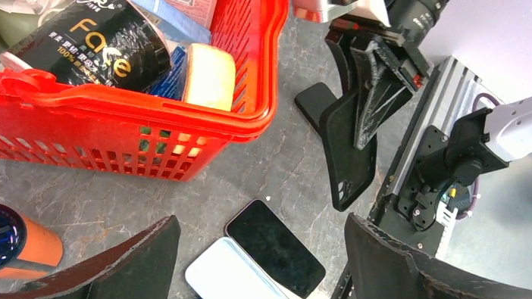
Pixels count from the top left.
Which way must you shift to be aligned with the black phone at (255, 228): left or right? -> Left.
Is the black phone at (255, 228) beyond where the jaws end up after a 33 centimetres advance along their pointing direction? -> No.
